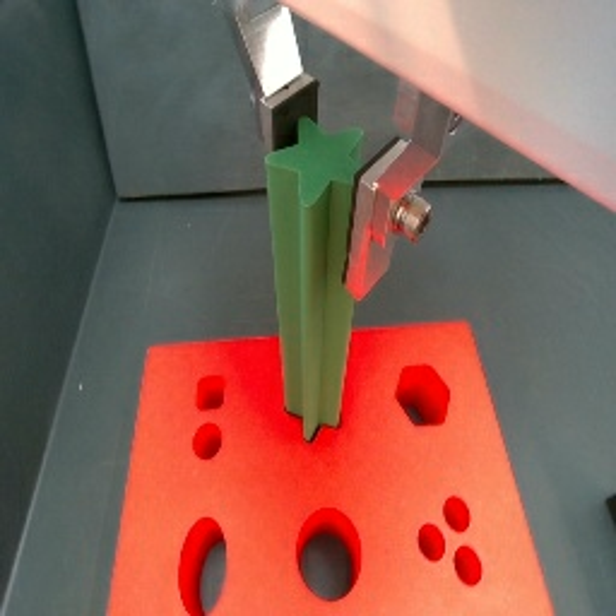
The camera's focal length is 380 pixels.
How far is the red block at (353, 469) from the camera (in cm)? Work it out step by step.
Physical size ≈ 21.9 cm
Opposite edges: (131, 469), (508, 469)
Apparent size = 508 - 131 = 377 px
Distance = focal length · physical size / apparent size = 380 · 21.9 / 377 = 22.1 cm
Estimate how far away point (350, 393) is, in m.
0.233
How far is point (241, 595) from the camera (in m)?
0.195
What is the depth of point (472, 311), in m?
0.333
